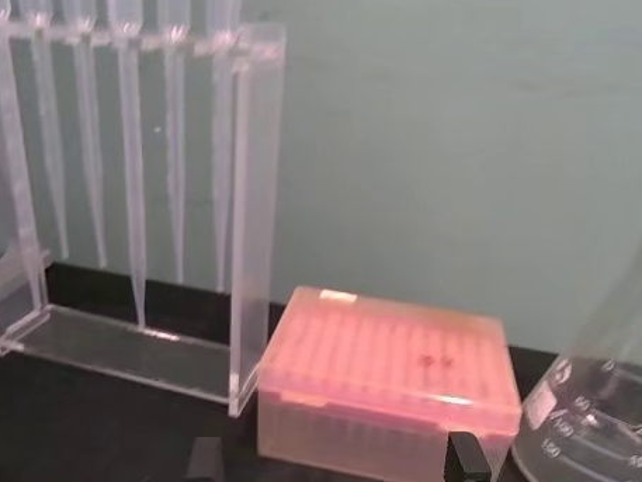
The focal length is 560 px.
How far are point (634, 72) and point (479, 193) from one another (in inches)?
7.41

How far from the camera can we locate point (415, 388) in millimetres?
241

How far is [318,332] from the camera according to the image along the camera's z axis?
276 mm

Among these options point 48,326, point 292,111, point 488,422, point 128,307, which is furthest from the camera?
point 292,111

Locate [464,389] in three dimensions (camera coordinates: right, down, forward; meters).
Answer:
(0.063, 0.066, 0.243)

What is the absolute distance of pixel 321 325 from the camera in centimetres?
28.2

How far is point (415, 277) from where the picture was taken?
716 mm

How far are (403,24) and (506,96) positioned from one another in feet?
0.434

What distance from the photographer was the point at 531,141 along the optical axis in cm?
62.1

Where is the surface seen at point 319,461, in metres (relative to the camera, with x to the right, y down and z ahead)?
(-0.001, 0.107, 0.261)

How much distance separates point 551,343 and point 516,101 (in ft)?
1.050

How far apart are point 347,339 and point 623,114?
1.556ft

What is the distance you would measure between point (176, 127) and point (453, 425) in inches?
7.21

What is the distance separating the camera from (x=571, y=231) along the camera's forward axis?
65.8cm

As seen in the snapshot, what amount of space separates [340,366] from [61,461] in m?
0.139

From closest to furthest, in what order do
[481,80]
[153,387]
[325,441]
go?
[325,441]
[153,387]
[481,80]

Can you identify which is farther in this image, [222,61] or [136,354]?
[136,354]

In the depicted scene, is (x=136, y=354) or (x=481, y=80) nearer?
(x=136, y=354)

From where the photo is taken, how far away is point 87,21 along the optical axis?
24.9cm

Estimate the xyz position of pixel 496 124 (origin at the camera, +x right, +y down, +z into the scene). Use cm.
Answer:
(19.0, -12.6, 62.0)

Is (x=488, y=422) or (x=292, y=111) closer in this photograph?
(x=488, y=422)

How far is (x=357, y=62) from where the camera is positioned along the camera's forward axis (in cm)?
61.7

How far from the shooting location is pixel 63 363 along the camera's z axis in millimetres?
310
